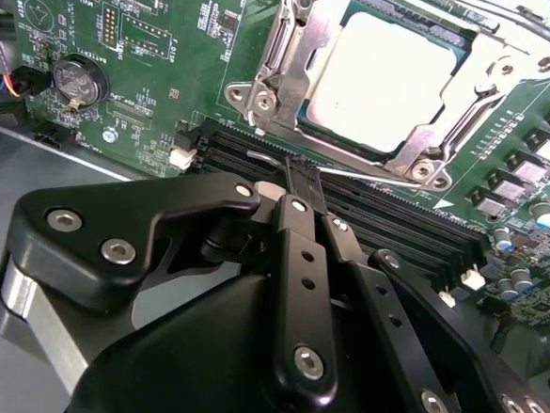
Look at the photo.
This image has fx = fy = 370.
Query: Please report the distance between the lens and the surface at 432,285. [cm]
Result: 19.3 cm
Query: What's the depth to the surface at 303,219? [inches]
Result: 4.6 in
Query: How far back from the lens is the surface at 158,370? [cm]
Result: 6.1 cm
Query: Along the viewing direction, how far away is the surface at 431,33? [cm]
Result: 11.9 cm
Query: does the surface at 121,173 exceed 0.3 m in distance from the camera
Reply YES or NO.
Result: NO
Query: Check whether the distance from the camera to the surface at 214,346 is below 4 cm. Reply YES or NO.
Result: NO
